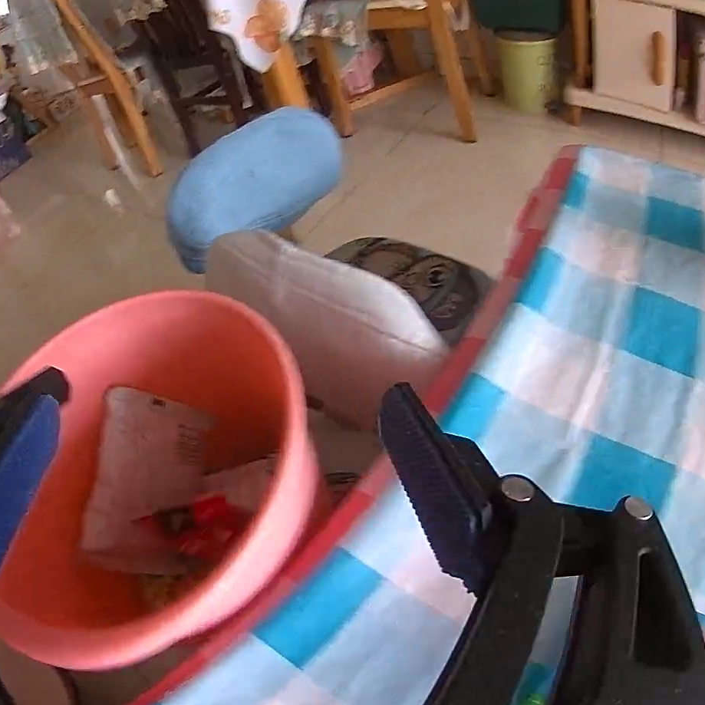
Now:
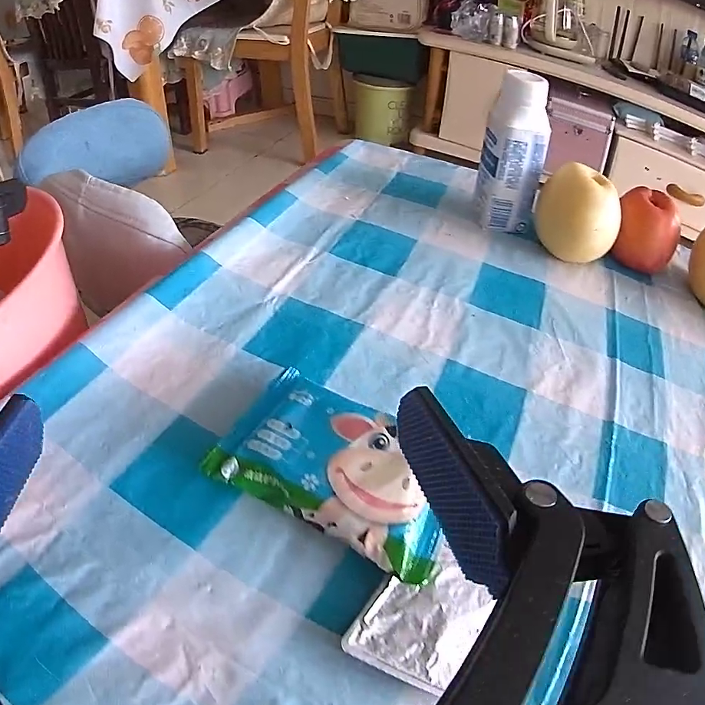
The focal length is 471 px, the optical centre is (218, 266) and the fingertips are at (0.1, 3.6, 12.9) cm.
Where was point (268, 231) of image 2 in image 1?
[546, 321]
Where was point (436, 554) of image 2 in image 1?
out of view
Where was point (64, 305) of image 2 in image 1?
[306, 488]
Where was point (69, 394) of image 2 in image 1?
[335, 625]
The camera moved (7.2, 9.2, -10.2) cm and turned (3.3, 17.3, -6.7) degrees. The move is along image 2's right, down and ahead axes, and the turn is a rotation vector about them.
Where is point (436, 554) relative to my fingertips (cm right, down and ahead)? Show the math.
In image 1: out of view, so can't triangulate
Estimated depth ≈ 15.0 cm
Right of the camera ≈ 8.8 cm
Down from the camera ≈ 11.7 cm
Offset = (right, down, depth) - fingertips = (8.8, 11.7, 15.0) - (0.1, 3.6, 12.9) = (8.7, 8.1, 2.1) cm
Between the fingers? no
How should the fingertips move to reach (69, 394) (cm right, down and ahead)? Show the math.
In image 1: (335, 625)
Lens distortion: too large to triangulate
Estimated depth ≈ 25.3 cm
Right of the camera ≈ -8.6 cm
Down from the camera ≈ 7.3 cm
Offset = (right, down, depth) - fingertips = (-8.6, 7.3, 25.3) - (0.1, 3.6, 12.9) = (-8.7, 3.7, 12.4) cm
Between the fingers? no
